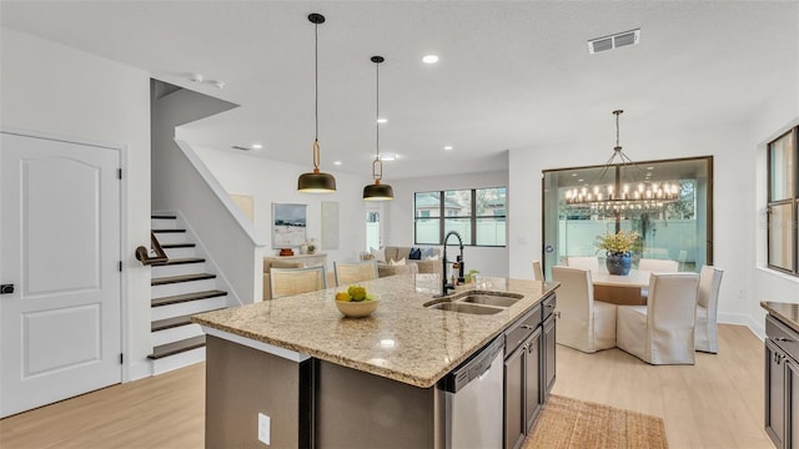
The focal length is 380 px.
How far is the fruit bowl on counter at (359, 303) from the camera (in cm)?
200.0
